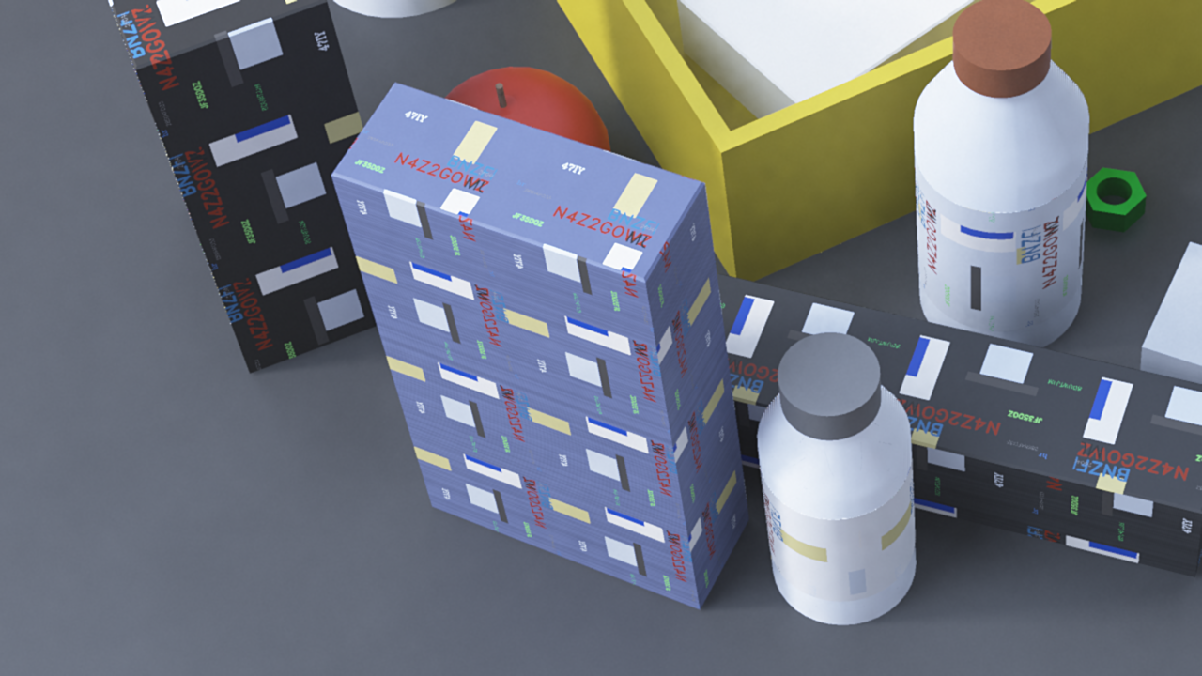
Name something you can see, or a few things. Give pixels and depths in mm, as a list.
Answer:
- box [551,338]: 801 mm
- bottle [1001,180]: 865 mm

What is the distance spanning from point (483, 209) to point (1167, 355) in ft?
0.79

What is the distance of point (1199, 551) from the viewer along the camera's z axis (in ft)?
2.87

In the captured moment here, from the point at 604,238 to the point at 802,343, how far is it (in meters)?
0.09

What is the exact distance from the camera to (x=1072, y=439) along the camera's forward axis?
871 mm

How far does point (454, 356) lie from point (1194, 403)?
235 millimetres

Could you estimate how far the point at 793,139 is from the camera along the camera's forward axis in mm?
921

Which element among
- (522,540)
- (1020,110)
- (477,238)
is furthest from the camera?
(522,540)

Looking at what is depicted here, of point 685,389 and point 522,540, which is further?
point 522,540

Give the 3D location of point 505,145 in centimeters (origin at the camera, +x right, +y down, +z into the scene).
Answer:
(-2.7, -5.5, 78.5)

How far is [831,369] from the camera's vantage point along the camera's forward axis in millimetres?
815

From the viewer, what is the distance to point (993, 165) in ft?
2.83

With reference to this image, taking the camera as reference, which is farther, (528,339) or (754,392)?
(754,392)

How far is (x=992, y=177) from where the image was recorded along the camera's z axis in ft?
2.84

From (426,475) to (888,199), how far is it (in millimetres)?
192

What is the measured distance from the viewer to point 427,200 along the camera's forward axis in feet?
2.55

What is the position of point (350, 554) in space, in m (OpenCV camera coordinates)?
(-0.083, 0.072, 0.924)

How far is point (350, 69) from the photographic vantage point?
1051mm
